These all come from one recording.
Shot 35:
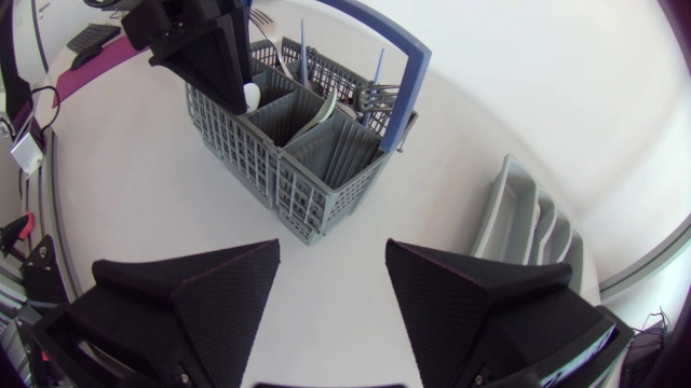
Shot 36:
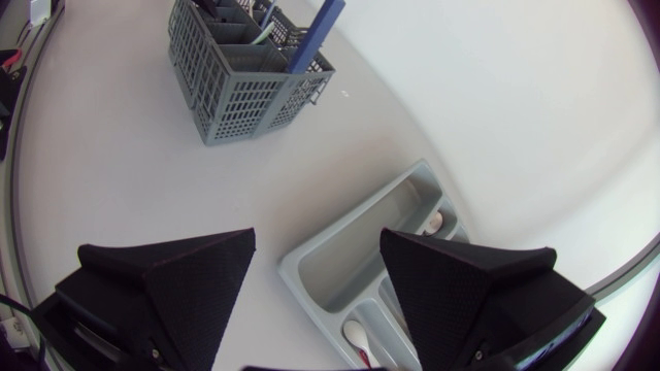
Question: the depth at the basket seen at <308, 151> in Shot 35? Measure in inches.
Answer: 8.6 in

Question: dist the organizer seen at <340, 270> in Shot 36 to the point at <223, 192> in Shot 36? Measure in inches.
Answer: 6.7 in

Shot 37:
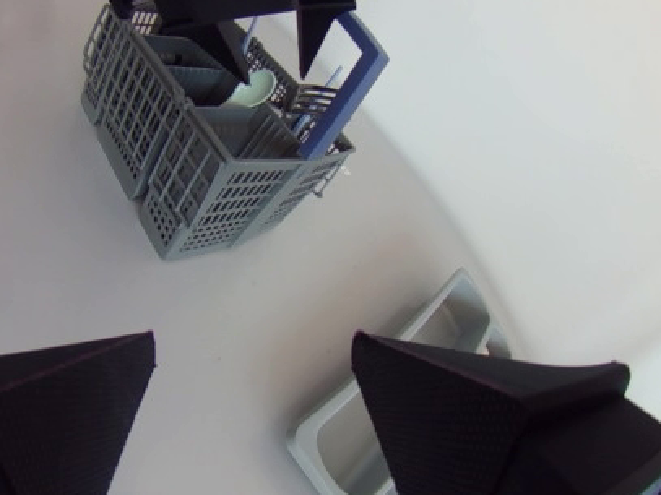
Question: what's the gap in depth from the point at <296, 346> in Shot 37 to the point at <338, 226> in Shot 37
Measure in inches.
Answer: 5.7 in

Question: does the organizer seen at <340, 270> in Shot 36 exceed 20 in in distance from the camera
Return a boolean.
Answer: False

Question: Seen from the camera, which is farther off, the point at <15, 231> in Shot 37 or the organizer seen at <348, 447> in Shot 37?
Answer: The organizer seen at <348, 447> in Shot 37

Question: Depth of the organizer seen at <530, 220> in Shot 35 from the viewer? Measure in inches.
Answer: 11.7 in

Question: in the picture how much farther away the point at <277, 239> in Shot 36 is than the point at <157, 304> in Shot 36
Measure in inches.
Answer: 8.5 in

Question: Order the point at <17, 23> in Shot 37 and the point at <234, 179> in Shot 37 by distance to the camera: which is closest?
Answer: The point at <234, 179> in Shot 37

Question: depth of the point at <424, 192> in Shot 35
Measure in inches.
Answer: 13.6 in

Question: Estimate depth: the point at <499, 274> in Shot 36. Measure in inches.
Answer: 1.5 in

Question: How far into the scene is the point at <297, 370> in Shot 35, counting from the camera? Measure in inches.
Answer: 7.2 in

